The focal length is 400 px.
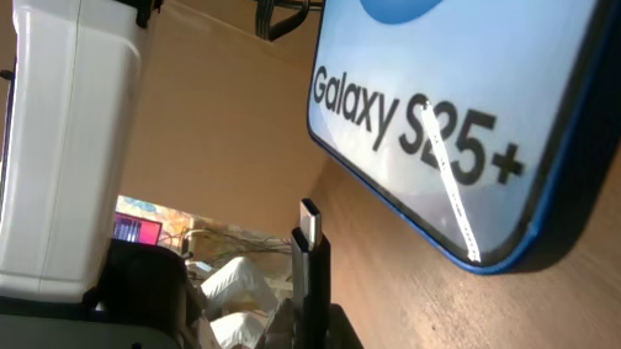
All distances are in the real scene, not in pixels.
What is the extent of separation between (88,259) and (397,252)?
1.336 feet

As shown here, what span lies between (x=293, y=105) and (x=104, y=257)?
1.903ft

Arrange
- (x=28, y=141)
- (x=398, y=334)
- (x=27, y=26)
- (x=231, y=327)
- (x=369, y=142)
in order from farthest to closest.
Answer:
(x=231, y=327) → (x=398, y=334) → (x=28, y=141) → (x=27, y=26) → (x=369, y=142)

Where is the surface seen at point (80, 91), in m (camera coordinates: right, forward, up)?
(-0.116, 0.203, 0.042)

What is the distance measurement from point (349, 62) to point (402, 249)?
0.498m

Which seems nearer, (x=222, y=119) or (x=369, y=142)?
(x=369, y=142)

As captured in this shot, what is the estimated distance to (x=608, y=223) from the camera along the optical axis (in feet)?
1.024

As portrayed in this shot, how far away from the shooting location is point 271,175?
84.0 cm

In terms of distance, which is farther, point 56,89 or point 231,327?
point 231,327

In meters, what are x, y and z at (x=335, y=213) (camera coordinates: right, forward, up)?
(0.048, 0.760, -0.075)

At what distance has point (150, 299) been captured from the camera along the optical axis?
27.2 cm

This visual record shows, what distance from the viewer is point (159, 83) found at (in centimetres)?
71.7

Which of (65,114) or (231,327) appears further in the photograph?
(231,327)

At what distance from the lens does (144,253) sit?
0.997ft

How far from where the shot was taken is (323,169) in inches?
34.30

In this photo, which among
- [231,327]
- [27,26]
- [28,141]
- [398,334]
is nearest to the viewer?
[27,26]

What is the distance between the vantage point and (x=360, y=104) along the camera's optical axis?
0.075 metres

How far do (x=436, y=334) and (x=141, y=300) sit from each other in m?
0.326

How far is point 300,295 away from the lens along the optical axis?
0.283 ft

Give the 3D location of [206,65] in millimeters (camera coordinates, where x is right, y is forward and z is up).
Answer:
(-188, 726, 196)

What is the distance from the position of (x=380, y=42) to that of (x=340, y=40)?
0.65 inches

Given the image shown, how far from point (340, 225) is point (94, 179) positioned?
21.48 inches

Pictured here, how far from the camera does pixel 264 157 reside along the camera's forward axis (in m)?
0.820
